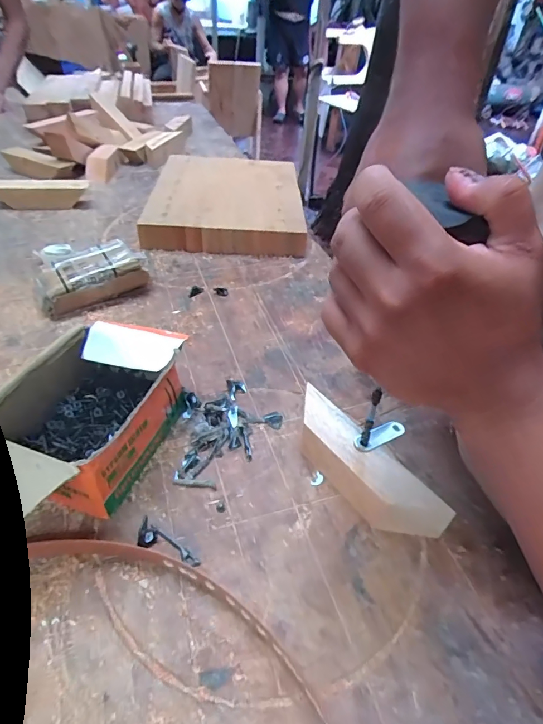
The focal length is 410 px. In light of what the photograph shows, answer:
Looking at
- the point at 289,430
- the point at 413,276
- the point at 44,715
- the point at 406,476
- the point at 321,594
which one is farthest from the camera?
the point at 289,430

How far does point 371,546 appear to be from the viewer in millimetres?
320

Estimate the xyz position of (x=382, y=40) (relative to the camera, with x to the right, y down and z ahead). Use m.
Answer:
(0.558, -1.620, 2.091)

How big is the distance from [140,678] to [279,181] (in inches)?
29.07

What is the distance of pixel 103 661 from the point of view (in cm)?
25.5

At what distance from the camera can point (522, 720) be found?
24.7cm

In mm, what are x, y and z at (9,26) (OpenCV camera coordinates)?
(-818, -1048, 1296)

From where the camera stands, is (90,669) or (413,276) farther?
(90,669)

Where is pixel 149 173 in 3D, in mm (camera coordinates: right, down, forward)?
(-264, -406, 894)

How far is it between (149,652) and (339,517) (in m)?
0.16

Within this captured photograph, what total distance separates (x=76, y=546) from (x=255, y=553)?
127mm

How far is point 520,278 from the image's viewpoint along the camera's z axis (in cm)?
18.5

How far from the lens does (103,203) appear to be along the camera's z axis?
75.7cm

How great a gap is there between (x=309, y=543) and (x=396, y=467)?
0.09m

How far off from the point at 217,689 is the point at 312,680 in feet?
0.19

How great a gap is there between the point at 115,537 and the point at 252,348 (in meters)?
0.24

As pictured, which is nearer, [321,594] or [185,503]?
[321,594]

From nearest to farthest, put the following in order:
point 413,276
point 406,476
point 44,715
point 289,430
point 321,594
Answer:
point 413,276 < point 44,715 < point 321,594 < point 406,476 < point 289,430

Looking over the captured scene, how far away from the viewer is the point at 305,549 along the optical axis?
313mm

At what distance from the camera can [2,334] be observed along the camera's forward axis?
1.524 ft

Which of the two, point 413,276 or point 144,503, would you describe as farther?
point 144,503

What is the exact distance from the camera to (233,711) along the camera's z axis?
0.798 ft

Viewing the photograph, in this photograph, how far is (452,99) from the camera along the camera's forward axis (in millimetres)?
231
